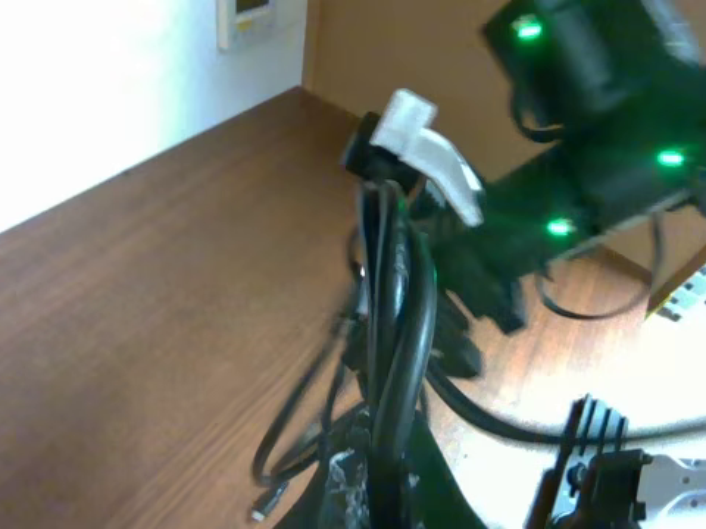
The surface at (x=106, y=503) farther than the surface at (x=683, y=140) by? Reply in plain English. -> 270 mm behind.
